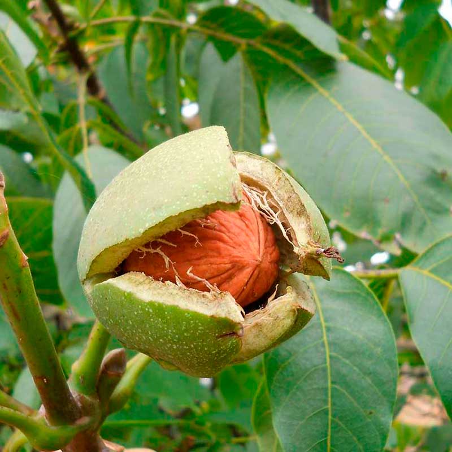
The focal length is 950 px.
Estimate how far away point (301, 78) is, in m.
0.307
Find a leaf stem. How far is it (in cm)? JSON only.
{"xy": [83, 120], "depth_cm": 33.6}
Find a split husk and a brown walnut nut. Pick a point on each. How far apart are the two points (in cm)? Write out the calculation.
Split husk: at (174, 205), depth ≈ 19.1 cm
Brown walnut nut: at (215, 254), depth ≈ 20.8 cm
Offset in the image plane ≈ 1.3 cm
Depth offset = 20.8 - 19.1 = 1.7 cm
Total distance = sqrt(offset in the image plane^2 + depth offset^2) = sqrt(1.3^2 + 1.7^2) = 2.1 cm
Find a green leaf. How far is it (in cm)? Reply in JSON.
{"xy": [75, 222], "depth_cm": 30.0}
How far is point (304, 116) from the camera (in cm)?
29.8
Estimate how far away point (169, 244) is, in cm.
20.9
